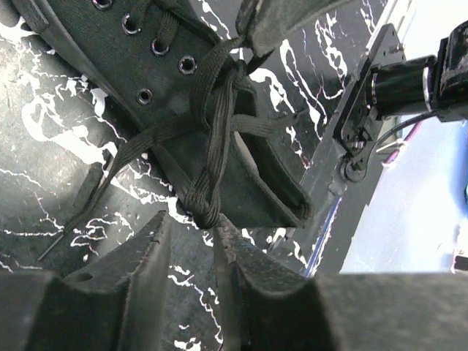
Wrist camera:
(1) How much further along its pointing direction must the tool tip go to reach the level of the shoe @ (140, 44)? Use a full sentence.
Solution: Only counting the approach direction, the shoe @ (140, 44) is forward of the fingertip plane by 0.067 m.
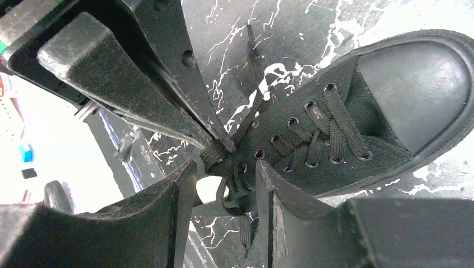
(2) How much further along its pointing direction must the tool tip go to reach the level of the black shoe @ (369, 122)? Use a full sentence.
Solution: Only counting the approach direction, the black shoe @ (369, 122) is forward of the fingertip plane by 0.013 m.
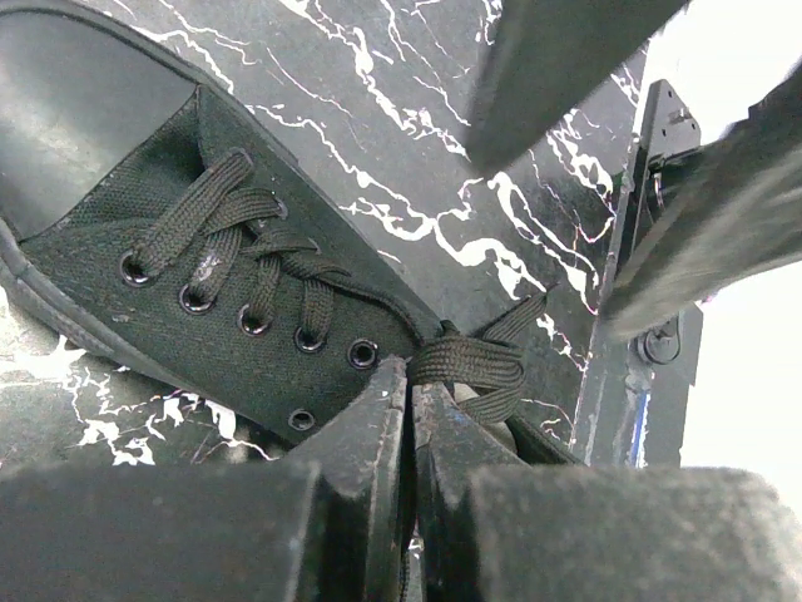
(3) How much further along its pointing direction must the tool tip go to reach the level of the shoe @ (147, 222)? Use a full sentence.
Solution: Only counting the approach direction, the shoe @ (147, 222) is forward of the fingertip plane by 0.020 m.
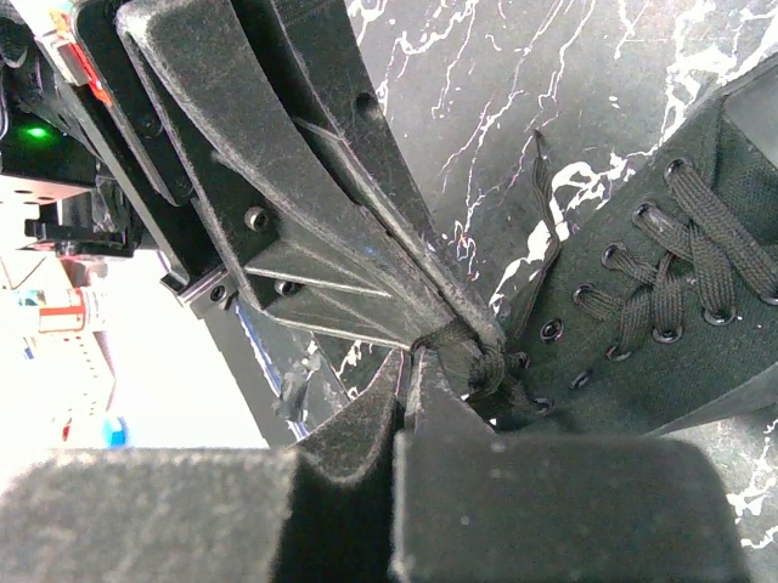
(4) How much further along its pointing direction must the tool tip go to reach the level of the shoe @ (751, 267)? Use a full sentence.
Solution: Only counting the approach direction, the shoe @ (751, 267) is forward of the fingertip plane by 0.016 m.
